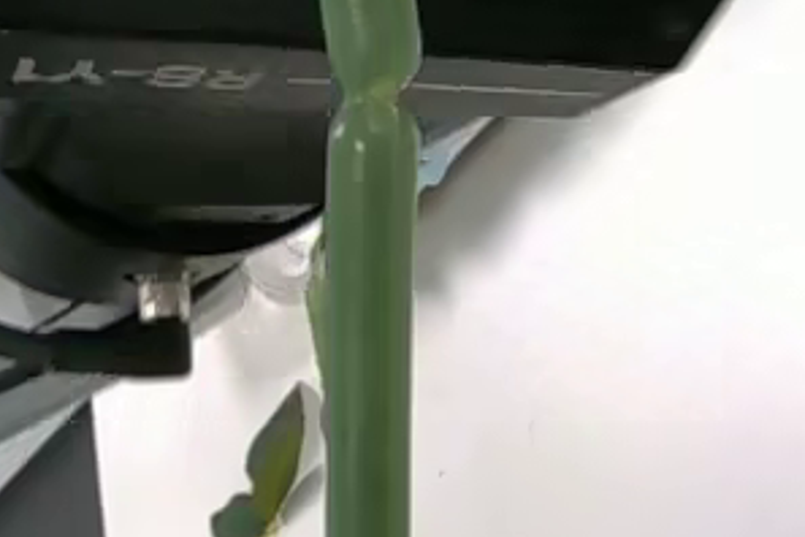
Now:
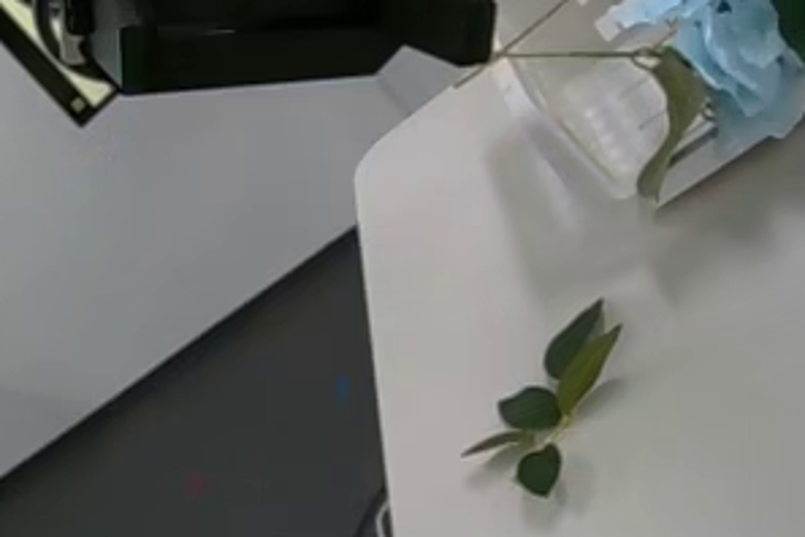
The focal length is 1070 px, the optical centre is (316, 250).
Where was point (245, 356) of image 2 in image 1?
[69, 481]
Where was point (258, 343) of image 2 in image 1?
[80, 464]
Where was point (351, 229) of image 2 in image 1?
hidden
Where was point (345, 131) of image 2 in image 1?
hidden
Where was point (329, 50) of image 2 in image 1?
moved
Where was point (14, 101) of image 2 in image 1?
out of view
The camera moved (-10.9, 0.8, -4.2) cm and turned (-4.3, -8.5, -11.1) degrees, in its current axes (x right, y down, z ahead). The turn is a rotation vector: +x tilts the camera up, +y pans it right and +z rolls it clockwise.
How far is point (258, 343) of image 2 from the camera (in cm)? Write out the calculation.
In image 1: (80, 464)
Lens distortion: small
Corrected for the turn = (80, 464) rotated by (4.3, 8.5, 11.1) degrees = (215, 345)
Parallax in x = 215 - 258 = -43 px
Pixels from centre = 215 - 316 = -101 px
Depth = (focal length * move right - pixels from centre * move ahead) / parallax = (1070 * (-10.9) - (-101) * (-4.2)) / (-43) = (-11663 - 424.2) / (-43) = -12087.2 / (-43) = 281.1 cm
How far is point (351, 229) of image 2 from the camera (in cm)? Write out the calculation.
In image 1: hidden, so can't triangulate
Depth ~ 287.9 cm
